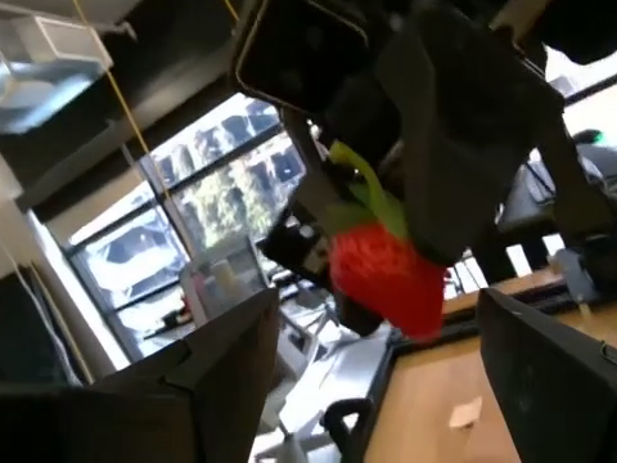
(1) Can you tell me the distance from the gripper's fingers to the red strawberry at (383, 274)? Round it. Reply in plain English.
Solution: Straight-line range from the fingertips to the red strawberry at (383, 274): 0.01 metres.
